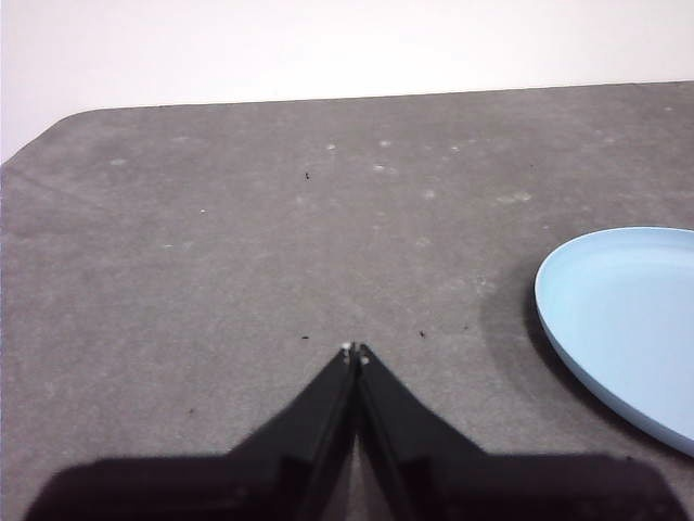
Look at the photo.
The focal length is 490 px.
1. Depth of the surface at 5,339 from the viewer? In cm, please.
30.7
2. I wonder if the surface at 296,370 is further away from the camera than the surface at 37,174.
no
3. The surface at 179,406 and the surface at 604,189: which is further from the camera?
surface at 604,189
4. Not the pixel distance, the real one: how far is the surface at 162,403 from the surface at 200,239? In cm, please.
16.9
5. In the actual world, the surface at 37,174 is how far from the surface at 179,406? In cm, please.
39.0
